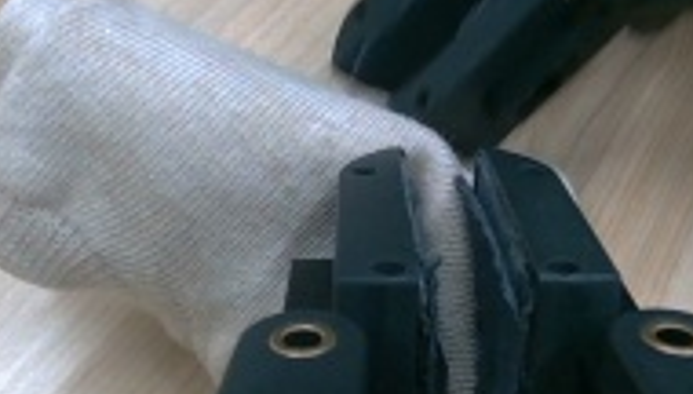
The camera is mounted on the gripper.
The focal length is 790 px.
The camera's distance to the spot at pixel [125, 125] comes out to 9 cm.
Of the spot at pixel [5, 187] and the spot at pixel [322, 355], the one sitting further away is the spot at pixel [5, 187].
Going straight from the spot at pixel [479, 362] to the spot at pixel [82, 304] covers 8 cm.
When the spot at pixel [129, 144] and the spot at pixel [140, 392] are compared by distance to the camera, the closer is the spot at pixel [129, 144].
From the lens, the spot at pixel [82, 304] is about 14 cm away.
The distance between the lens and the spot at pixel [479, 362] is 9 cm.
